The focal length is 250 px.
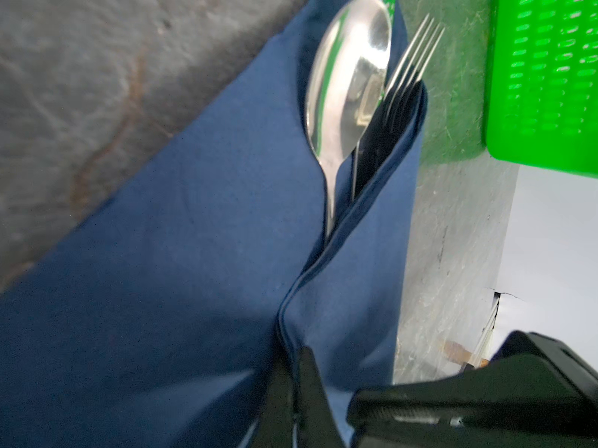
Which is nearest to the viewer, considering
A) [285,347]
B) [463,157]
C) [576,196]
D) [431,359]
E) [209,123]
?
[209,123]

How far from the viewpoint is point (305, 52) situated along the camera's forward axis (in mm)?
72

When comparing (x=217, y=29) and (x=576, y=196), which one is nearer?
(x=217, y=29)

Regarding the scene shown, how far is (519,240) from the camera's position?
1.631ft

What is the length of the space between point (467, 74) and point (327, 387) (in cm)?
21.1

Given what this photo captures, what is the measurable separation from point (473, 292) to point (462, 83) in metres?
0.273

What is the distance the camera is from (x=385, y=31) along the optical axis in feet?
0.252

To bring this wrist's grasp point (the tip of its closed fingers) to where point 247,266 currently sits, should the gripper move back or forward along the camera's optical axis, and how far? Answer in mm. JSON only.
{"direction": "back", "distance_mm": 20}

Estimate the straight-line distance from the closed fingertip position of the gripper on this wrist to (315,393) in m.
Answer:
0.026

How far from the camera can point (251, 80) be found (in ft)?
0.209

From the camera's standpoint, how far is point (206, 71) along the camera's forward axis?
59mm

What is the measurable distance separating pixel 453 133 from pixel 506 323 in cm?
60.9

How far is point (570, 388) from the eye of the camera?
9.5 centimetres

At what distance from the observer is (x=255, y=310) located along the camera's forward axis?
8.0 cm

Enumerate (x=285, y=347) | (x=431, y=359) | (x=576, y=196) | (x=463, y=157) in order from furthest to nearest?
(x=576, y=196) → (x=431, y=359) → (x=463, y=157) → (x=285, y=347)

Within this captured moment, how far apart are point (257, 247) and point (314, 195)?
1.08 inches

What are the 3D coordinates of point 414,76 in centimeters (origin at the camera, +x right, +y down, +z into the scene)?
(5.3, -6.4, 11.8)

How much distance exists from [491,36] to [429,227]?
0.151 meters

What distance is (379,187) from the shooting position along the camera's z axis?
0.102 m

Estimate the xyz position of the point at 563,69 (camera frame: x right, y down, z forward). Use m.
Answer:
(0.180, -0.099, 0.178)

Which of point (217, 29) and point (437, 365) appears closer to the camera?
point (217, 29)

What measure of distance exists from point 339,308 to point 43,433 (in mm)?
87

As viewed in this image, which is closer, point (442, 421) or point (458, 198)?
point (442, 421)

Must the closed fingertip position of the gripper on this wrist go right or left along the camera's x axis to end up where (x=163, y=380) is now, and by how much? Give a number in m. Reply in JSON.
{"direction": "left", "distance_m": 0.030}

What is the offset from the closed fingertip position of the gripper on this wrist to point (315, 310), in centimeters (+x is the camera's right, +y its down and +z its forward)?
(1.1, -1.9, 0.1)

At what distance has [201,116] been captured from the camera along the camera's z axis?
59 millimetres

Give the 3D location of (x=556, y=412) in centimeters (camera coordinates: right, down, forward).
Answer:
(8.7, 6.0, 9.0)
